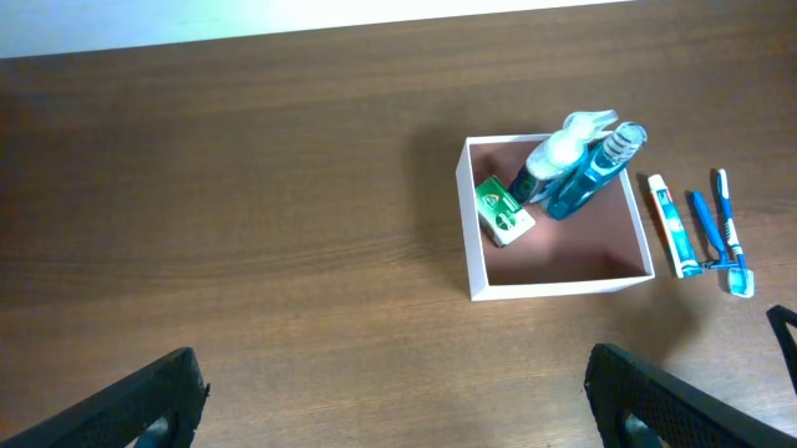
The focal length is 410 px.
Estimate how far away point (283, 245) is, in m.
0.555
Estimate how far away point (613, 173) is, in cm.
45.2
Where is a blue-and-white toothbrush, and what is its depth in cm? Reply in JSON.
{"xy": [740, 274], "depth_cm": 53.5}
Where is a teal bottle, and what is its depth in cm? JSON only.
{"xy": [618, 147], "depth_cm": 42.2}
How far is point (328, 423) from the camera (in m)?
0.481
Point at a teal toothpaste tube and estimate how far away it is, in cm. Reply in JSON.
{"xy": [685, 260], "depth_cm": 54.0}
